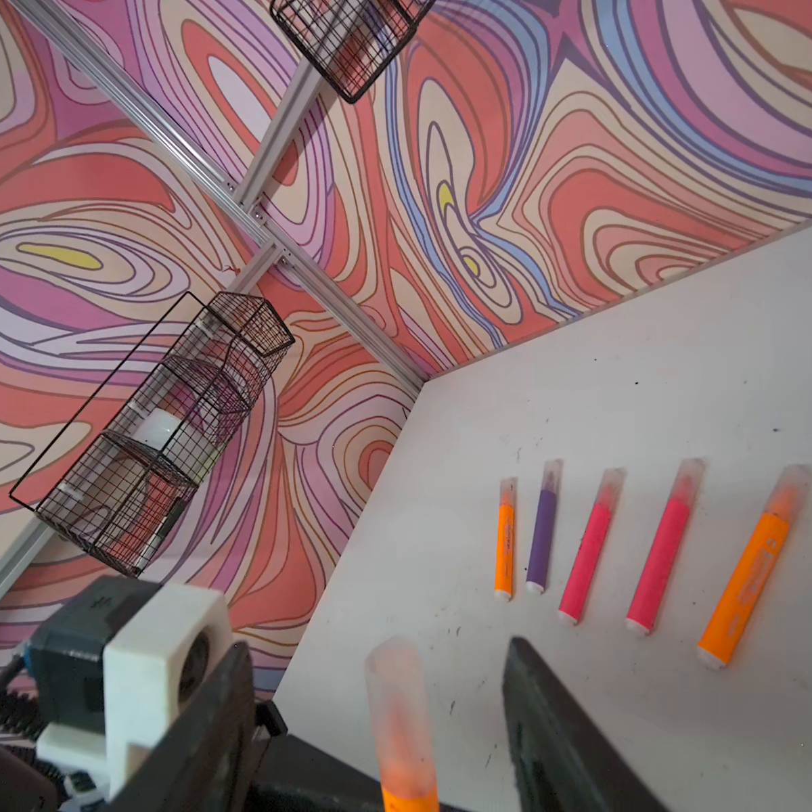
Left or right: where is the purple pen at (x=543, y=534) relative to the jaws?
Right
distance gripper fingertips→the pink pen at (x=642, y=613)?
0.306 metres
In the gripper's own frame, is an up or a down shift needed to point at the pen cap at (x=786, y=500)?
Down
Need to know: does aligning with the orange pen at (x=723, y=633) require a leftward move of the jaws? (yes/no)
No
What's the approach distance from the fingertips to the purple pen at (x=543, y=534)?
0.269 metres
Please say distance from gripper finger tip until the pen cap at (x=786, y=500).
0.337 metres
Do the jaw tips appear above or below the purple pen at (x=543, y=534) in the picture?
Below
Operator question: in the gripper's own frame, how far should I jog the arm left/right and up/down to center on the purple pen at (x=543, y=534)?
Right by 0.167 metres / down by 0.208 metres
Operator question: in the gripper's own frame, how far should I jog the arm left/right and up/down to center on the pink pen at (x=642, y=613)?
Right by 0.193 metres / down by 0.177 metres
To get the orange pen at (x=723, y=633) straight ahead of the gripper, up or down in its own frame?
Down
